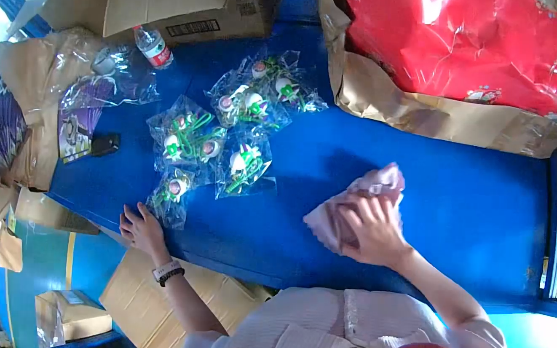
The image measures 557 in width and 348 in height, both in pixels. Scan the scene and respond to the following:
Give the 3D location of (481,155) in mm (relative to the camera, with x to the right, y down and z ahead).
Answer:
(419, -47, 418)

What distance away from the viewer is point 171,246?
18.61 inches

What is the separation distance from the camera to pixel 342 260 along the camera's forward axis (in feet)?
1.337

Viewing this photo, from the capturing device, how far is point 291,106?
0.502 metres

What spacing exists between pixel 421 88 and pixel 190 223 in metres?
0.459

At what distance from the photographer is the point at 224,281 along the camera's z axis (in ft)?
2.416

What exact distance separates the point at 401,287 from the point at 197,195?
0.404 meters

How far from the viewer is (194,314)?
14.92 inches

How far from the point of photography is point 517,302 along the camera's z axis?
32.2 cm

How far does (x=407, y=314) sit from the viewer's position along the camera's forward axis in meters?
0.238

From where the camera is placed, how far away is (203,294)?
65.7 cm

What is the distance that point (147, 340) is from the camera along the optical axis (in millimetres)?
688

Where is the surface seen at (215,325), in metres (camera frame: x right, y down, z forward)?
(-0.116, 0.257, 0.384)

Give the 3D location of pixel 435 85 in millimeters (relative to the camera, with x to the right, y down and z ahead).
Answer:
(212, -127, 295)
